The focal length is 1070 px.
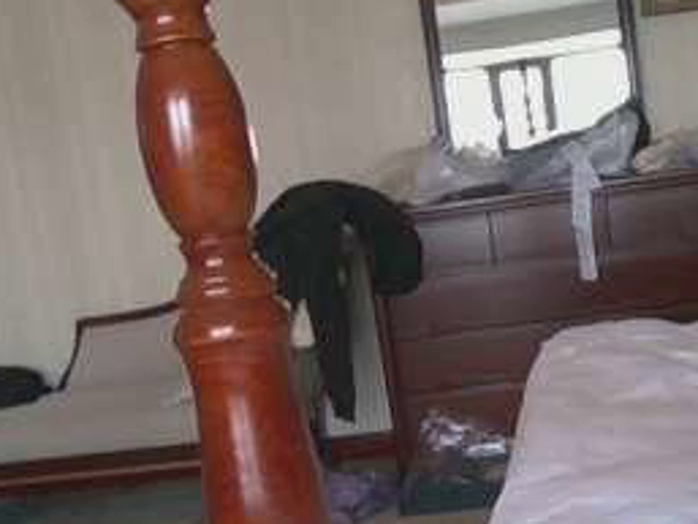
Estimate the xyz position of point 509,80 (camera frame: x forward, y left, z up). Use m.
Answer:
(3.704, -0.551, 0.612)

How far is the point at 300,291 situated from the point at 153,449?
2.328 feet

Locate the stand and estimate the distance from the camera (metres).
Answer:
(232, 335), 0.790 metres

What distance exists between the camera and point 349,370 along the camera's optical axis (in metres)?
3.112

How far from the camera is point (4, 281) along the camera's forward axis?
4204 millimetres

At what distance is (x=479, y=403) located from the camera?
3.362 metres

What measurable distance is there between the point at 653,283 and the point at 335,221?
98.3 cm

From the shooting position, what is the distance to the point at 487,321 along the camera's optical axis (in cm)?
334.2

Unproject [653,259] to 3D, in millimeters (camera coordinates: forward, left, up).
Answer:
(3213, -928, 9)

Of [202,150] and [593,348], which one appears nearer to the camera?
[202,150]

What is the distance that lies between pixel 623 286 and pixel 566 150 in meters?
0.449

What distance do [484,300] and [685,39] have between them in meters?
1.159

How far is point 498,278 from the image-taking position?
10.902ft

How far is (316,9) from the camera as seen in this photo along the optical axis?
3.881 m

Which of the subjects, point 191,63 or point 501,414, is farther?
point 501,414

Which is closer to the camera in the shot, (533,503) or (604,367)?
(533,503)

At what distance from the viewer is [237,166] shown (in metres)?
0.782

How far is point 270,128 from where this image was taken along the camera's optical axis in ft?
12.949
